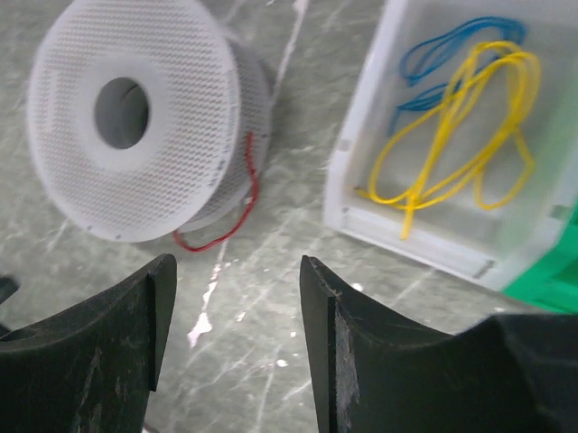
**If you cut the photo in half but wanted to keep the white bin seen at (x=480, y=244), which half would you keep, right or left?**
right

**To centre the white perforated spool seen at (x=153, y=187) in the photo, should the camera be panned right or left?**
left

**To spot the white perforated spool near the end of an edge-to-edge sweep of the photo, should the sweep begin at the left or right edge?**
right

